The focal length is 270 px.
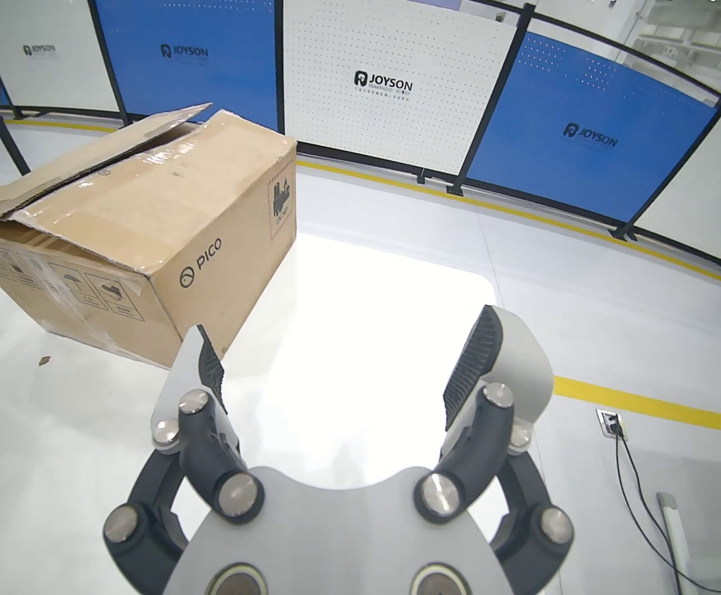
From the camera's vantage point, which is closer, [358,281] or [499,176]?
[358,281]

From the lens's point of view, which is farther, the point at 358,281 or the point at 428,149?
the point at 428,149

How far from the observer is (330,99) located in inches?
78.07

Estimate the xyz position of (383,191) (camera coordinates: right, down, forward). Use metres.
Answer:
(0.211, -0.785, 1.992)

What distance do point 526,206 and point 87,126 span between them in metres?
3.783

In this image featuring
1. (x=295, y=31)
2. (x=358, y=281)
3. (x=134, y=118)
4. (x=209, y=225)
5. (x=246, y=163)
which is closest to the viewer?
(x=209, y=225)

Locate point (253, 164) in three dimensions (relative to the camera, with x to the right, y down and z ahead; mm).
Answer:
(-116, -154, 306)

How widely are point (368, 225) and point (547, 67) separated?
1561mm

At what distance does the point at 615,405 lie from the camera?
3.626 feet

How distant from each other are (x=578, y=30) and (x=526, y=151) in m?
0.759

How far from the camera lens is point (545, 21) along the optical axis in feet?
4.673

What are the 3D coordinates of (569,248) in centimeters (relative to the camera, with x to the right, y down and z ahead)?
(152.8, -35.3, 186.3)

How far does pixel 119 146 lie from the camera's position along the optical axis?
27.0 cm

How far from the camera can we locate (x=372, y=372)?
340 mm

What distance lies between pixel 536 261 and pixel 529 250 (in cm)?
11.1

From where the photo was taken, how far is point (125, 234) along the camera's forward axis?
0.202m

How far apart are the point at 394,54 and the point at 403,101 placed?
11.30 inches

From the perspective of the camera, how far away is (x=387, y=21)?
1597 mm

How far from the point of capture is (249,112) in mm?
2126

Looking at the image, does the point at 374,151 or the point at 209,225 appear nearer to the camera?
the point at 209,225

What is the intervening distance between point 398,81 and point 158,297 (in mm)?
2270

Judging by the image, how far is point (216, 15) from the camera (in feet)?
5.519

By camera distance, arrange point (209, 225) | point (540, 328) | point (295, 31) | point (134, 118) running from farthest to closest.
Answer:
point (134, 118) > point (295, 31) > point (540, 328) > point (209, 225)
